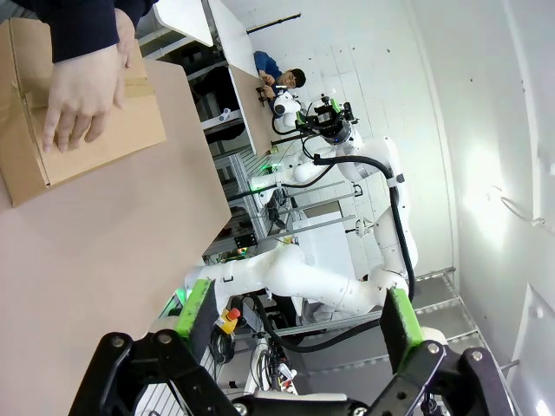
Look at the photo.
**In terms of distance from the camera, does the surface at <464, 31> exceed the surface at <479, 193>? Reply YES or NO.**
NO

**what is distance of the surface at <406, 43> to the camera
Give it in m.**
2.88

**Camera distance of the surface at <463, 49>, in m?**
2.06

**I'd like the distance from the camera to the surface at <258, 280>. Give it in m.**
0.95

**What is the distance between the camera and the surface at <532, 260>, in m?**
1.79

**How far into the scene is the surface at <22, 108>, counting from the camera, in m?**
0.28

